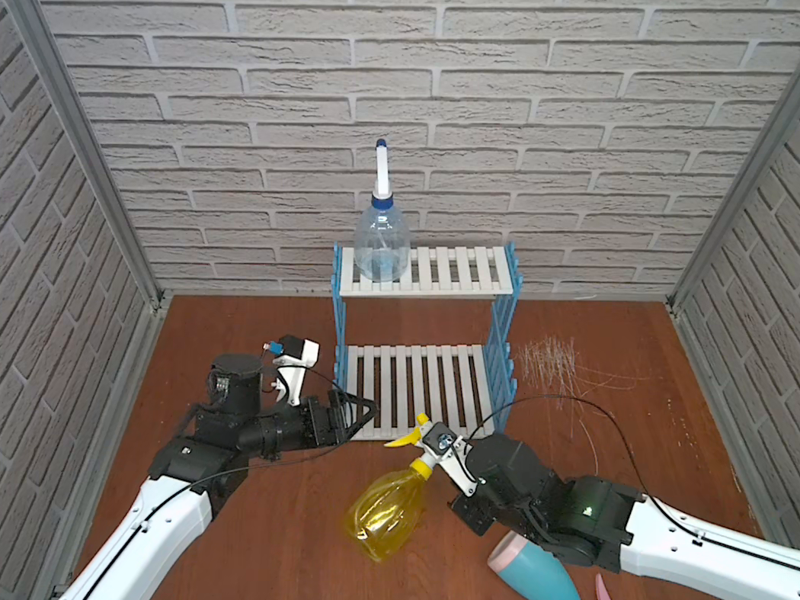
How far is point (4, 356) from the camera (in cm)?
78.4
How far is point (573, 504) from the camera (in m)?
0.554
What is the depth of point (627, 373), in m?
1.107
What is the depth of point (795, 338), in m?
0.914
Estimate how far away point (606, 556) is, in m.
0.528
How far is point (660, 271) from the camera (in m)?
1.217
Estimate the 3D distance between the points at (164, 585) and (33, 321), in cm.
54.8
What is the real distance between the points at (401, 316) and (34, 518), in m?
0.755
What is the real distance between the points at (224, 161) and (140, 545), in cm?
75.2
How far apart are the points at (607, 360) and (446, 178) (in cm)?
49.0
